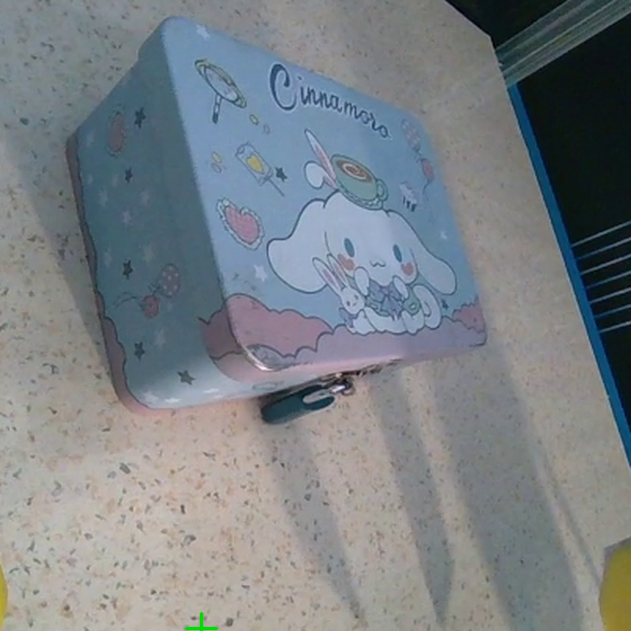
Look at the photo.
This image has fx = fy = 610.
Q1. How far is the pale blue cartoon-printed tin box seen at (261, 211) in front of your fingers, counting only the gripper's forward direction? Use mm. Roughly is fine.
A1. 142 mm

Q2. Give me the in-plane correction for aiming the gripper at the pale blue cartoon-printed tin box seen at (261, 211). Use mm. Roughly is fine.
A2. left: 14 mm; up: 20 mm

